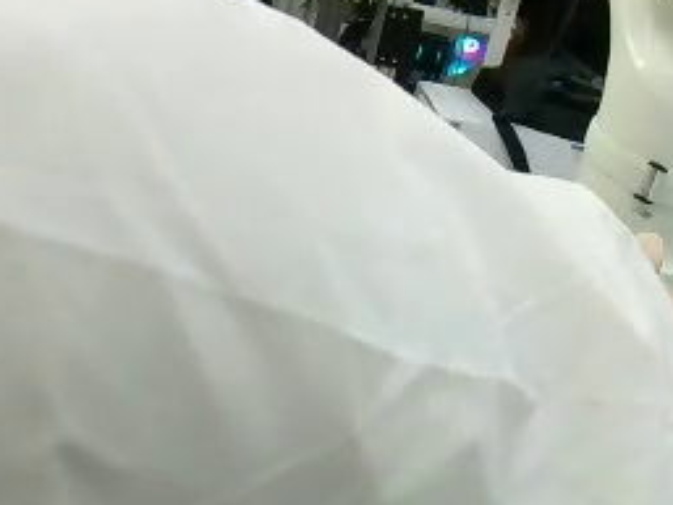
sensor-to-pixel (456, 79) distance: 235 cm
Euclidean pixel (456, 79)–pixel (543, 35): 27 cm
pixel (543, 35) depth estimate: 237 cm
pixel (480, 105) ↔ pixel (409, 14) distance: 30 cm
